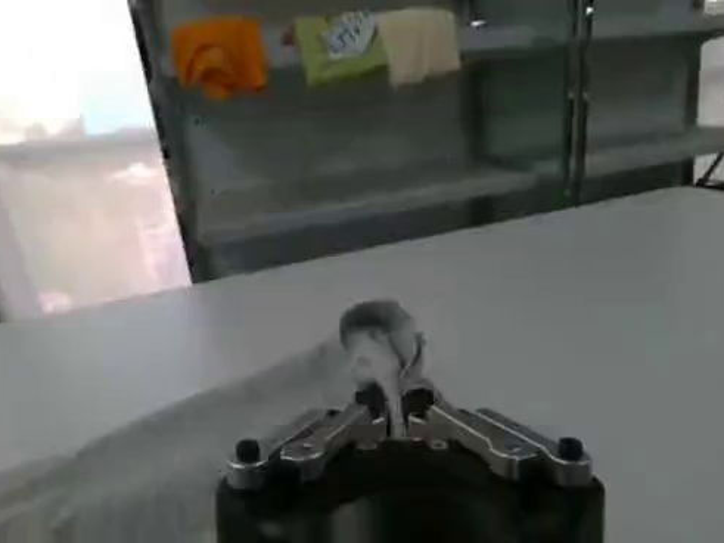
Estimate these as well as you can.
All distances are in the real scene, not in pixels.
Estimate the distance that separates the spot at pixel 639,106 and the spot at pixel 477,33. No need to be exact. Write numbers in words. ninety-eight centimetres
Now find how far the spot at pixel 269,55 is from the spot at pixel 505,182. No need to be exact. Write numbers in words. sixty-eight centimetres
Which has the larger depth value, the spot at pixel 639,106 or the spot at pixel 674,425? the spot at pixel 639,106
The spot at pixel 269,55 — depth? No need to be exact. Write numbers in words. one hundred six centimetres
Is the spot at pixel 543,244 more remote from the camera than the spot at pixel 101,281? no
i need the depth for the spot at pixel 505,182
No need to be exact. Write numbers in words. one hundred thirty-two centimetres
